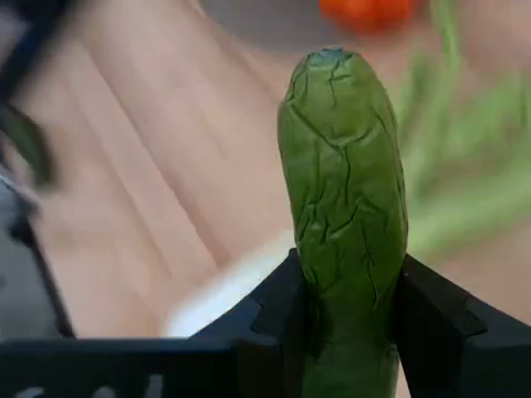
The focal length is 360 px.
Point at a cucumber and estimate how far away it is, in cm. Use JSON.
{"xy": [342, 210], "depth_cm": 8.0}
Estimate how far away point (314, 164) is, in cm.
7.9
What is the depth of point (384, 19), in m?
0.25
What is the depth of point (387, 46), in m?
0.28
